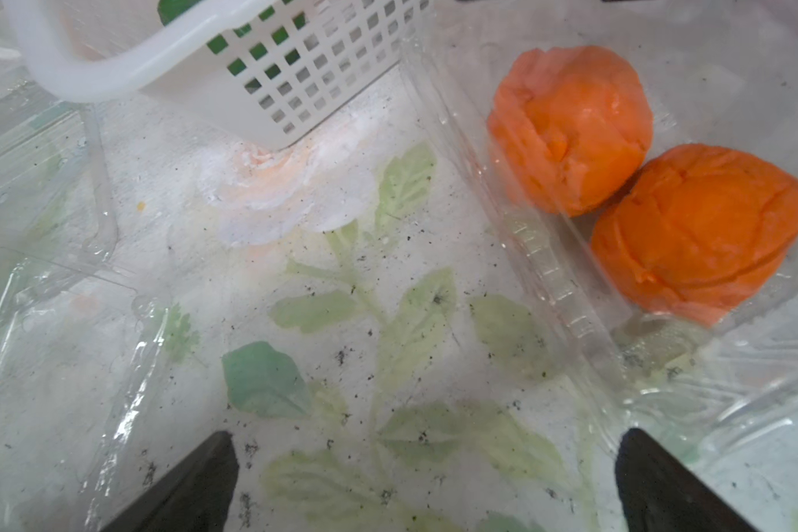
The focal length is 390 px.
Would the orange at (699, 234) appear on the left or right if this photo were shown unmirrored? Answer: Right.
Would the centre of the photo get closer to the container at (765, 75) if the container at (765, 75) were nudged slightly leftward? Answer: Yes.
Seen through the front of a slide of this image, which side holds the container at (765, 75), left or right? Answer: Right.
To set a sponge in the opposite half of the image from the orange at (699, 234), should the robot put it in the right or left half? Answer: Left.
